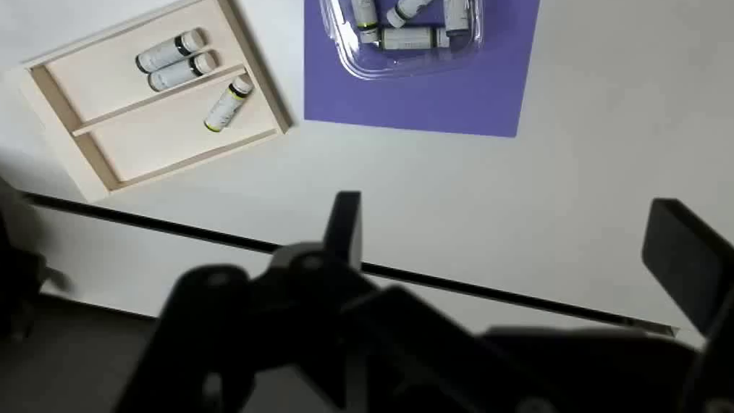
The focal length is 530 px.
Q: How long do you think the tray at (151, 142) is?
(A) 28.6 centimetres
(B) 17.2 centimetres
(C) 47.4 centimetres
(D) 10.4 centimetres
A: A
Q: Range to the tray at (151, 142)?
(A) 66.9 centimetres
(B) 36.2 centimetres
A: A
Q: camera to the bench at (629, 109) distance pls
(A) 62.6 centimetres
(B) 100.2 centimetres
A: A
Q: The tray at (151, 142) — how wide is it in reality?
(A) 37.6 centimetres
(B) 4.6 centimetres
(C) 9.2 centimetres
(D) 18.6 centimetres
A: D
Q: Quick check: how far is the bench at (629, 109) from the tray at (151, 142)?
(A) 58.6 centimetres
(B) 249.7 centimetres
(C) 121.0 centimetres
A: A
